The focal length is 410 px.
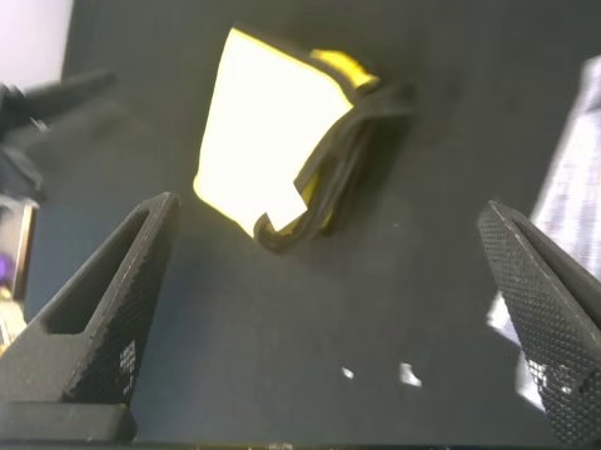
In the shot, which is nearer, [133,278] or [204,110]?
[133,278]

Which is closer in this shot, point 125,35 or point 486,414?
point 486,414

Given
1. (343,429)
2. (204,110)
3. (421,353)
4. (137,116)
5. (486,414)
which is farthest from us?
(137,116)

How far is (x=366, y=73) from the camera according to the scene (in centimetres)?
30.6

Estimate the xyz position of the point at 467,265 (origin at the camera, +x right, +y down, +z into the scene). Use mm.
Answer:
(106, 26, 258)

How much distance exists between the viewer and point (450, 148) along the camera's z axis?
0.884ft

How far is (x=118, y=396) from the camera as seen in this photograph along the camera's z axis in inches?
3.37

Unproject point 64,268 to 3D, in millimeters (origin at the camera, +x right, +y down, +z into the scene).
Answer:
(-337, 62, 577)

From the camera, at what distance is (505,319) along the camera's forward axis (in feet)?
0.728

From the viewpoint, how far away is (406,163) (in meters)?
0.287

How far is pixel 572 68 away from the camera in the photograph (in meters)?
0.231

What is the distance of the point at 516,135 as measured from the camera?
0.808 feet

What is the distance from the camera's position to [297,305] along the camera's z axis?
0.333m

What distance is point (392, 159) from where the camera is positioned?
0.294 metres

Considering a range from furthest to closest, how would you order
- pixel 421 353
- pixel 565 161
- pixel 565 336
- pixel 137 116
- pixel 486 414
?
1. pixel 137 116
2. pixel 421 353
3. pixel 486 414
4. pixel 565 161
5. pixel 565 336

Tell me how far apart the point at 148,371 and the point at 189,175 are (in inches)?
8.67

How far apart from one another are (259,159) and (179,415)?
0.282 meters

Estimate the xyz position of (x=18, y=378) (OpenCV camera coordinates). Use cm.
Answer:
(-4.9, 2.7, 7.0)

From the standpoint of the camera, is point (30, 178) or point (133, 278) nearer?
point (133, 278)

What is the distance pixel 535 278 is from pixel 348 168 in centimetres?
18.7

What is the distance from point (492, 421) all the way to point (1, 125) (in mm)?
355

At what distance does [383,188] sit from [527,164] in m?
0.093

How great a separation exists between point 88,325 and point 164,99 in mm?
432
